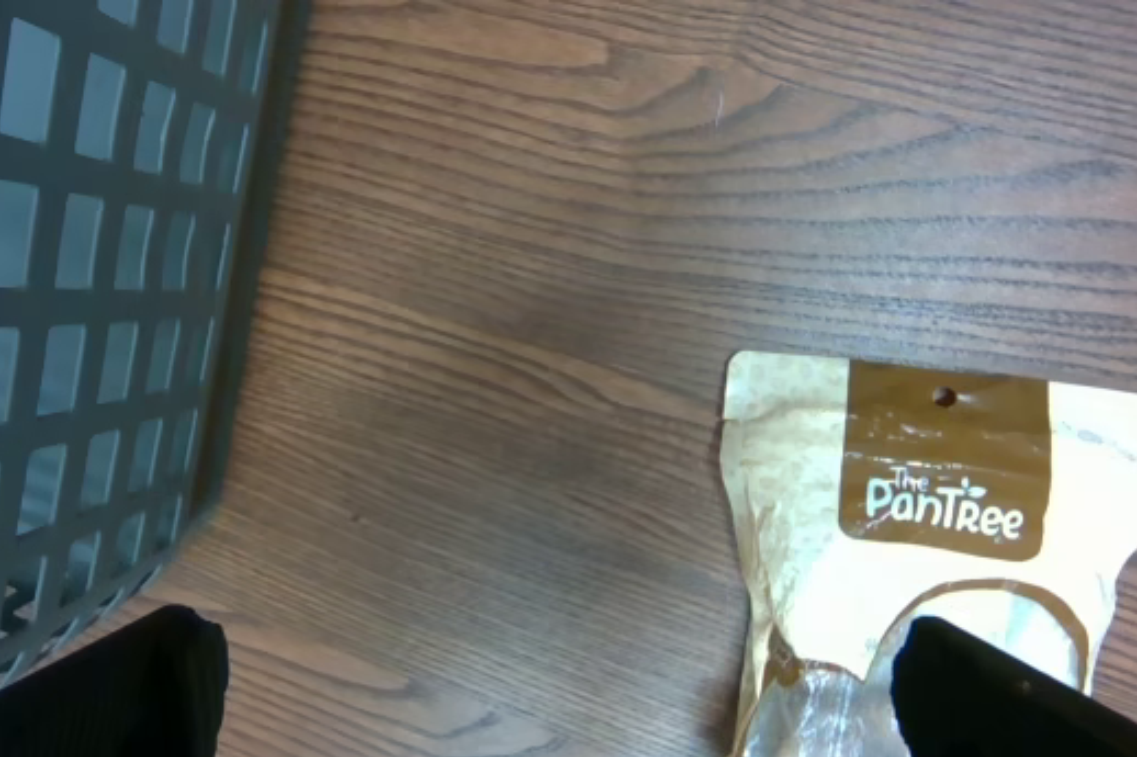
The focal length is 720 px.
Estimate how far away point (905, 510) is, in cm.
24.7
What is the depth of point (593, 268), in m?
0.287
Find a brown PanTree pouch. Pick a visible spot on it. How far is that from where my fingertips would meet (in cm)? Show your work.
Where the fingertips would meet: pixel (545, 649), depth ≈ 9.5 cm
Brown PanTree pouch: pixel (951, 494), depth ≈ 24.6 cm
Ahead = object depth − fingertip depth = 24.6 − 9.5 = 15.1 cm
Right of the fingertips ≈ 13.9 cm
Down from the fingertips ≈ 0.0 cm
Straight-line distance = √(ahead² + right² + down²) = √(15.1² + 13.9² + 0.0²) = 20.5 cm
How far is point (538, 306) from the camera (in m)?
0.294
